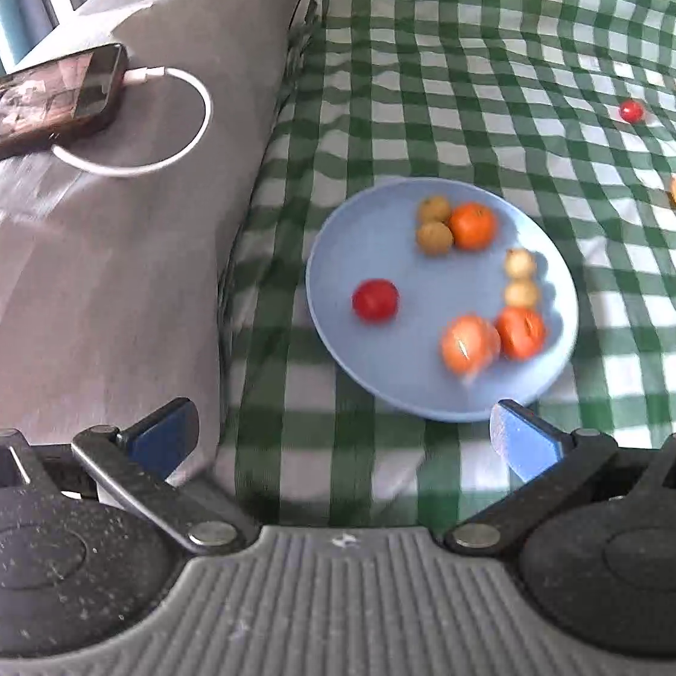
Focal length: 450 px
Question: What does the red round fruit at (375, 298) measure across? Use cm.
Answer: 3.1 cm

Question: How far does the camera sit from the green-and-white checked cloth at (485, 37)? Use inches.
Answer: 20.6 in

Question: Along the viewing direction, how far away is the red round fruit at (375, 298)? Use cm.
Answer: 29.6 cm

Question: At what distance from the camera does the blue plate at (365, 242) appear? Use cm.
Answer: 33.4 cm

